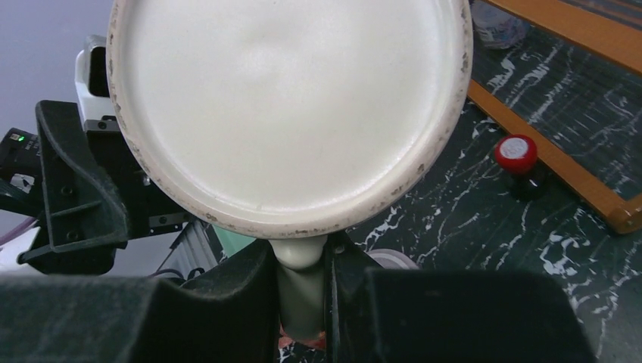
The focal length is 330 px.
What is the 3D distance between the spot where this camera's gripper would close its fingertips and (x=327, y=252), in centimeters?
4.6

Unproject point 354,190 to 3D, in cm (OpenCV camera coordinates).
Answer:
(0.9, 0.1, 8.8)

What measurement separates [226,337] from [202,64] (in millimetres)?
70

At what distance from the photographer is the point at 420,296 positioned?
0.032 meters

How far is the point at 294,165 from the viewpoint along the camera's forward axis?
89 millimetres

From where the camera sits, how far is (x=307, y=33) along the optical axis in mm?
87

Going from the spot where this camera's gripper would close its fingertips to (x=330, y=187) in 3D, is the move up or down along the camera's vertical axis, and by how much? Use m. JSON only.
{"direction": "up", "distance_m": 0.017}

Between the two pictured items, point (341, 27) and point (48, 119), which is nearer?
point (341, 27)

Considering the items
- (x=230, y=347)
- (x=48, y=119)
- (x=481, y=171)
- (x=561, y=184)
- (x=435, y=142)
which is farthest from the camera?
(x=481, y=171)

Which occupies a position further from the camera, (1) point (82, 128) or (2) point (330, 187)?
(1) point (82, 128)

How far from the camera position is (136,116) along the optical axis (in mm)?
92

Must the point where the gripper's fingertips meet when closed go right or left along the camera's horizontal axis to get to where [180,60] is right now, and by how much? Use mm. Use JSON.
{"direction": "left", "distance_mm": 32}

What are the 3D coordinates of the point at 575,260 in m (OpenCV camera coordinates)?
(0.235, 0.070, 0.300)

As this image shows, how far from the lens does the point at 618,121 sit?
329mm

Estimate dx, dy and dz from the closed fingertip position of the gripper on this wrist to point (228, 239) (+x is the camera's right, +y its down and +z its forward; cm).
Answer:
(-17.7, 9.0, 50.1)

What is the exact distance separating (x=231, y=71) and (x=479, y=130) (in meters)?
0.408

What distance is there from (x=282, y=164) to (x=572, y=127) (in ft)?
1.287

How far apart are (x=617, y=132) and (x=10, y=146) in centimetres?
54.6

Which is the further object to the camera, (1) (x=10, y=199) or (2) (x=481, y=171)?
(2) (x=481, y=171)

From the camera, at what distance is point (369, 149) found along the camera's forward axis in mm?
87

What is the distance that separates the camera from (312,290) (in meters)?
0.107

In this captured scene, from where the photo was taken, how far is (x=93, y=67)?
0.825 feet

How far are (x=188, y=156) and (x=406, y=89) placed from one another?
6.2 centimetres

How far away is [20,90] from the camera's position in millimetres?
529

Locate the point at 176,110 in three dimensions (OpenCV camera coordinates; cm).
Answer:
(-4.1, -2.1, 9.1)

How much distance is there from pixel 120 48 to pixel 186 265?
70.7 cm

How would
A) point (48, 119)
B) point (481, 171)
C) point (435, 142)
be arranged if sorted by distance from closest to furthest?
point (435, 142)
point (48, 119)
point (481, 171)
